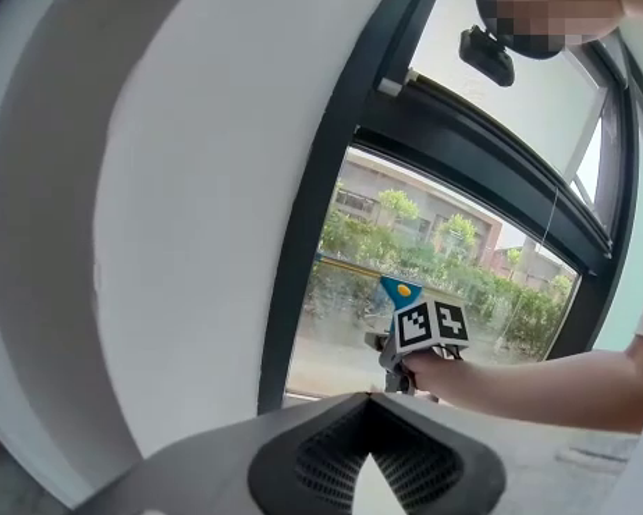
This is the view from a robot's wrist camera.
The spot at pixel (x=269, y=377) sits 12.3 inches from the camera.
The spot at pixel (x=490, y=110) sits 10.9 inches from the camera.
The spot at pixel (x=223, y=123) sits 9.5 inches from the camera.
